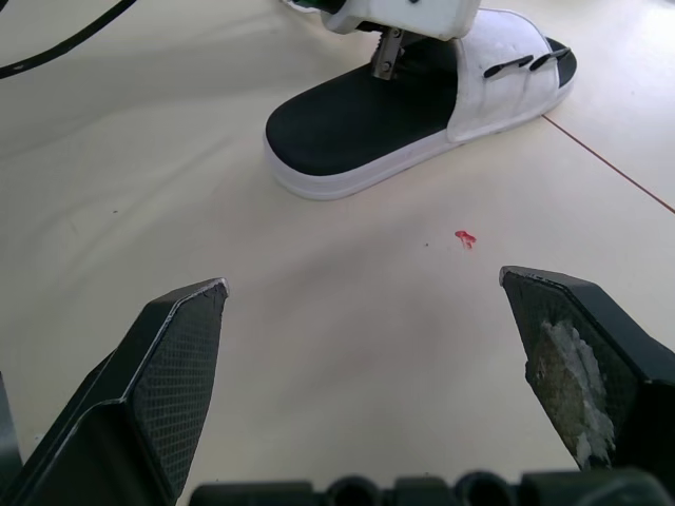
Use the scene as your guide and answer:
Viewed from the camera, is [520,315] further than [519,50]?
No

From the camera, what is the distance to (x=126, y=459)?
0.201 feet

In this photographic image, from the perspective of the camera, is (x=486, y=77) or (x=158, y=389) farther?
(x=486, y=77)

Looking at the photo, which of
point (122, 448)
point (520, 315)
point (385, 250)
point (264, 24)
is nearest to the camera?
point (122, 448)

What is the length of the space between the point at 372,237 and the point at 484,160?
9.0 centimetres

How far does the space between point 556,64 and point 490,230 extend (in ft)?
0.377

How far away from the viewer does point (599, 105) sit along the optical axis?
277 mm

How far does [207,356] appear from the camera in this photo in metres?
0.088

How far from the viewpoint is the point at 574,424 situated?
73 millimetres

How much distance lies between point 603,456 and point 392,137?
19.3 cm

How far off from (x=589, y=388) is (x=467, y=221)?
6.52 inches

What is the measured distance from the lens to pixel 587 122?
0.880 ft

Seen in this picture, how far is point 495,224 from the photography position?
22.6cm

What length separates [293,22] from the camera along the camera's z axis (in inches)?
13.68

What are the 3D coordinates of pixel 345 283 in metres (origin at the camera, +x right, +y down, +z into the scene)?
(0.004, 0.014, 0.205)

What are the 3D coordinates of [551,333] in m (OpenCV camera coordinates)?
(0.041, 0.015, 0.079)

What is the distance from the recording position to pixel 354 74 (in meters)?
0.258

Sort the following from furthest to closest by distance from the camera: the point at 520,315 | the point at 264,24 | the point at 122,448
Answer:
the point at 264,24 > the point at 520,315 > the point at 122,448

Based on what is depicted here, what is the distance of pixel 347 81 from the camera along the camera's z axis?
0.254m

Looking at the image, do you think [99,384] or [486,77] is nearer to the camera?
[99,384]

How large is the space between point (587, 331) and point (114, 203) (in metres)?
0.253

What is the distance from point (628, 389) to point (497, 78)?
209 millimetres

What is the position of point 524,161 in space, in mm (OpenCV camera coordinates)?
(114, -57, 250)
